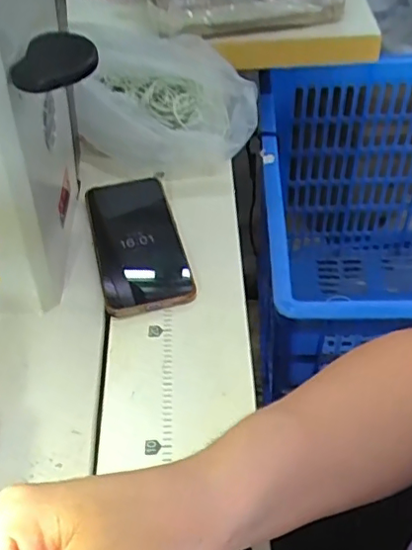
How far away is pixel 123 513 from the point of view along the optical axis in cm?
19.4

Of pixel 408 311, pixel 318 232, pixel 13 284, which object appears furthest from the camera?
pixel 318 232

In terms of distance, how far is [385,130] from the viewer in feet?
3.55

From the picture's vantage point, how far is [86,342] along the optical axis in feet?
1.46

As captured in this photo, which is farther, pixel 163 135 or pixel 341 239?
pixel 341 239

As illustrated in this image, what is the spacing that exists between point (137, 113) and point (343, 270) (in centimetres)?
62.9

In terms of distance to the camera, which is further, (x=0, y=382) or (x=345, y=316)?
(x=345, y=316)

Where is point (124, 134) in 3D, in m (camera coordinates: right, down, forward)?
(-0.077, -0.134, 0.547)

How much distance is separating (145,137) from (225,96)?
0.369 feet

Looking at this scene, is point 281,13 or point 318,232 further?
point 318,232

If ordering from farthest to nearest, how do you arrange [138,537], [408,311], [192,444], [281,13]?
1. [281,13]
2. [408,311]
3. [192,444]
4. [138,537]

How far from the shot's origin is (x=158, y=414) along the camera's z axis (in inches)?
16.04

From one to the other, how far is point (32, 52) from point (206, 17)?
0.38 metres

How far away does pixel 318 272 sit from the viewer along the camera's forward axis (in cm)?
104.7

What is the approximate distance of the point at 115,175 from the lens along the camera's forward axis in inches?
22.97

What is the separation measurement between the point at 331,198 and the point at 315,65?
0.32 metres

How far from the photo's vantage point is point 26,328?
451 millimetres

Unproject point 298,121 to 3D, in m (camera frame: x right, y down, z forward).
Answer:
(0.138, -0.227, 0.849)

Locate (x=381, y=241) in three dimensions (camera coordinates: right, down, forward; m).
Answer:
(0.334, -0.063, 1.083)

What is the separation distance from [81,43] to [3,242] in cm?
14.6

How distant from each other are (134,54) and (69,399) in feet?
1.18

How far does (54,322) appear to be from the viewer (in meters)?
0.46

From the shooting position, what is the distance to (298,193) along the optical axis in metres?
0.97
